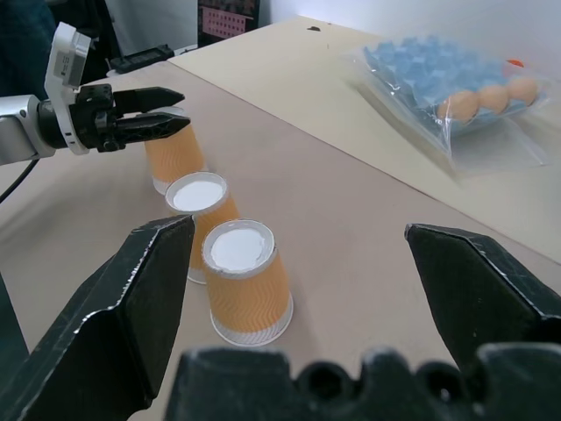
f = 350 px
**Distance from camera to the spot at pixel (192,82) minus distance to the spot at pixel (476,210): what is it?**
28.1 centimetres

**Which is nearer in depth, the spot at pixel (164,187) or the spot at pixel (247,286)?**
The spot at pixel (247,286)

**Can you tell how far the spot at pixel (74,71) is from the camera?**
30.7 centimetres

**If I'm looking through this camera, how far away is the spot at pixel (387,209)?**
37.2 centimetres

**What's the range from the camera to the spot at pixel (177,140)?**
37.1 centimetres

